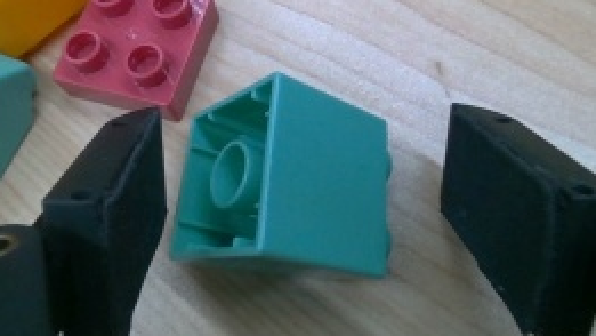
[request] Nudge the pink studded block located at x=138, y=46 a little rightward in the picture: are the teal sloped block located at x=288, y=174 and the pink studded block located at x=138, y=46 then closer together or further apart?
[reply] closer together
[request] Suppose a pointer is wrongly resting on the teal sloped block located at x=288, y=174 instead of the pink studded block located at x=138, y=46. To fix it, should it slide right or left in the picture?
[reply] left
